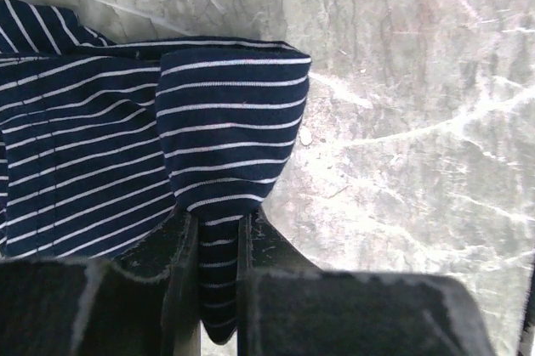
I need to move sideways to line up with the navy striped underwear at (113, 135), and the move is 0.043 meters left.
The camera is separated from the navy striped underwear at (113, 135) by 0.139 meters.
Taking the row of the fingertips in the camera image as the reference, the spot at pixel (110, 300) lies below it.
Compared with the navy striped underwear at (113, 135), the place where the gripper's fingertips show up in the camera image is lower.
